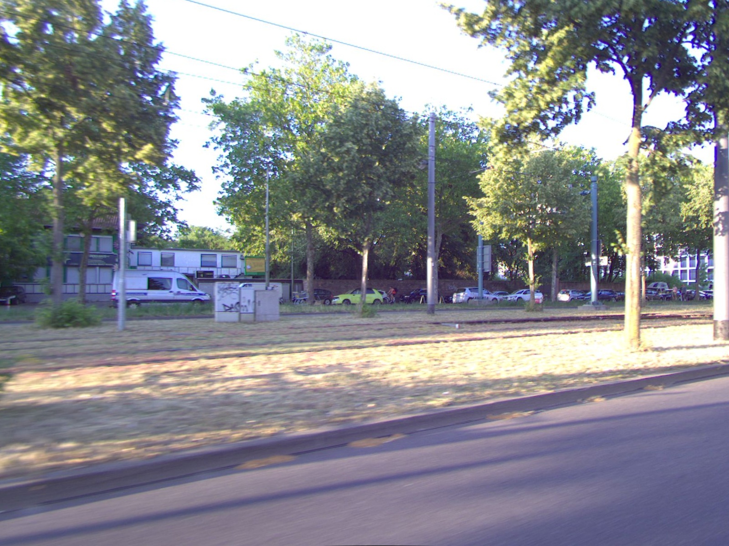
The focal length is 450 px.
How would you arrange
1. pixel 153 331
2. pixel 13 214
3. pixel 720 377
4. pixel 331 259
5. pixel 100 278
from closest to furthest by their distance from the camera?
pixel 720 377 → pixel 153 331 → pixel 13 214 → pixel 100 278 → pixel 331 259

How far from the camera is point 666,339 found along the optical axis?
10.2 m

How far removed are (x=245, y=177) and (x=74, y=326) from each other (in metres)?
17.2

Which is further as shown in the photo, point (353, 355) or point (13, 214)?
point (13, 214)

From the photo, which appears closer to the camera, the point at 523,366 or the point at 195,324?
the point at 523,366

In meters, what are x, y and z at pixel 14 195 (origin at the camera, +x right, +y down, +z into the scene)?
(-16.82, -3.58, 22.31)

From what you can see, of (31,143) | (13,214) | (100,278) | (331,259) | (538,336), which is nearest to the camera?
(538,336)

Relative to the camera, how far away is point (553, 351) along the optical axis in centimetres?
842

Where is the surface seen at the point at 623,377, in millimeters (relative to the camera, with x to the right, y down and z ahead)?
(3558, 1388, 6026)

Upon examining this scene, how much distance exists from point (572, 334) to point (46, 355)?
37.4ft

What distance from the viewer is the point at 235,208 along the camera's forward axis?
32.1m

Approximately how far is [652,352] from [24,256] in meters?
43.9

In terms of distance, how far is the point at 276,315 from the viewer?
16544 mm

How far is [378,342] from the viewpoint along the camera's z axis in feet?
31.8

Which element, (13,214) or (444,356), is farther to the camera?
(13,214)

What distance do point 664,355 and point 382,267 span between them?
158ft

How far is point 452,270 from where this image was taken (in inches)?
2475

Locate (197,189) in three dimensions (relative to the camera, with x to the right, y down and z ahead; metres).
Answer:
(-9.93, -4.77, 27.13)

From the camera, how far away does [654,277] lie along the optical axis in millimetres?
73038

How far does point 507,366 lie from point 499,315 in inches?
449

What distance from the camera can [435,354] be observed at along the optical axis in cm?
833

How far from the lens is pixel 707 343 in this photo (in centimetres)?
907

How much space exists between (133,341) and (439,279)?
1718 inches
